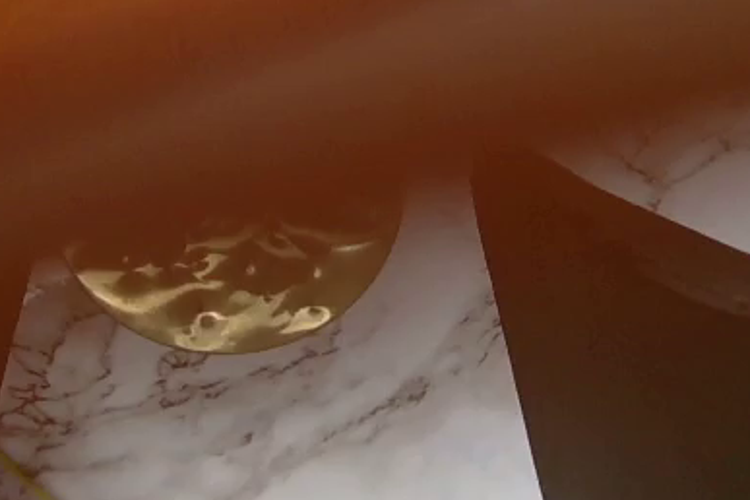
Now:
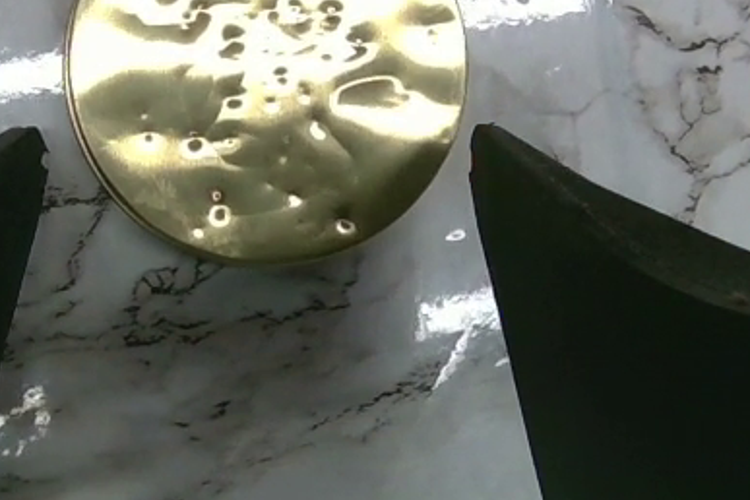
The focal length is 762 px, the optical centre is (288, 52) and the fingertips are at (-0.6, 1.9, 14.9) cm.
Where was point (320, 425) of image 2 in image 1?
[330, 437]
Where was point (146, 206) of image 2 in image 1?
[143, 328]
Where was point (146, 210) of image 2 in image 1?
[143, 330]
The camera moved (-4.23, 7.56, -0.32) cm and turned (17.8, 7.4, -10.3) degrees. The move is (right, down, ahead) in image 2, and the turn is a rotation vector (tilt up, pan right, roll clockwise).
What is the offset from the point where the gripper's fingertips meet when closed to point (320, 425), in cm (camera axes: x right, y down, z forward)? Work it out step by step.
Same point in image 1: (330, 437)
Lens distortion: small
Without the rotation = (330, 437) rotated by (-17.8, -7.4, 10.3) degrees = (116, 800)
Parallax in y = 800 - 425 = 375 px
Pixels from centre = 800 - 52 = 748 px
Depth = (focal length × move down - pixels from centre × move ahead) / parallax = (762 × 7.56 - 748 × (-0.32)) / 375 = (5760.72 - (-239.36)) / 375 = 6000.08 / 375 = 16.0 cm
Right of the camera = (x - centre x) × depth / focal length = (320 - 288) × 16.0 / 762 = 0.7 cm
Down from the camera = (y - centre y) × depth / focal length = (425 - 52) × 16.0 / 762 = 7.8 cm
Offset = (right, down, depth) - fingertips = (0.7, 7.8, 16.0) - (-0.6, 1.9, 14.9) = (1.3, 5.9, 1.1) cm
Would closing now pinch that exact spot? no
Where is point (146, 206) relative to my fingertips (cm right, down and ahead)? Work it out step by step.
Same point in image 1: (143, 328)
Lens distortion: small
Without the rotation = (143, 328) rotated by (-17.8, -7.4, 10.3) degrees = (-84, 610)
Parallax in y = 610 - 206 = 404 px
Pixels from centre = 610 - 52 = 558 px
Depth = (focal length × move down - pixels from centre × move ahead) / parallax = (762 × 7.56 - 558 × (-0.32)) / 404 = (5760.72 - (-178.56)) / 404 = 5939.28 / 404 = 14.7 cm
Right of the camera = (x - centre x) × depth / focal length = (146 - 288) × 14.7 / 762 = -2.7 cm
Down from the camera = (y - centre y) × depth / focal length = (206 - 52) × 14.7 / 762 = 3.0 cm
Offset = (right, down, depth) - fingertips = (-2.7, 3.0, 14.7) - (-0.6, 1.9, 14.9) = (-2.1, 1.1, -0.2) cm
Would closing now pinch that exact spot? maybe
